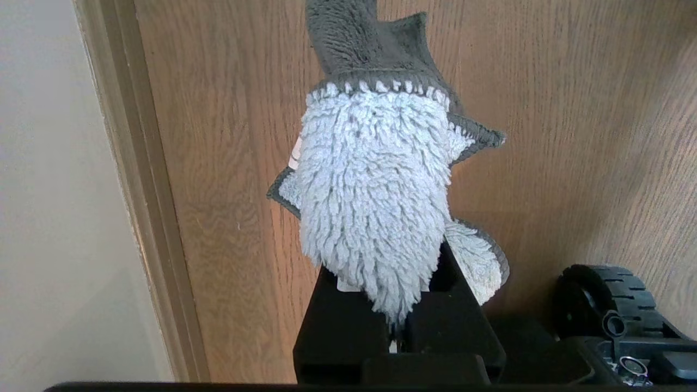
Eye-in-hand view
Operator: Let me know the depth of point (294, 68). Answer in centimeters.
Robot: 42.0 centimeters
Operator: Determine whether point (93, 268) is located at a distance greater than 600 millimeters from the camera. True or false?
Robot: False
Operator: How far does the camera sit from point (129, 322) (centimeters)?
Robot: 43.4 centimeters
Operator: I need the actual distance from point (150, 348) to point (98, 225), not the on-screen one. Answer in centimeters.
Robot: 20.4 centimeters
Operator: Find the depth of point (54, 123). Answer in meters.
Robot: 0.311 meters
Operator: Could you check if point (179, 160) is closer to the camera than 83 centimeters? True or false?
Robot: True
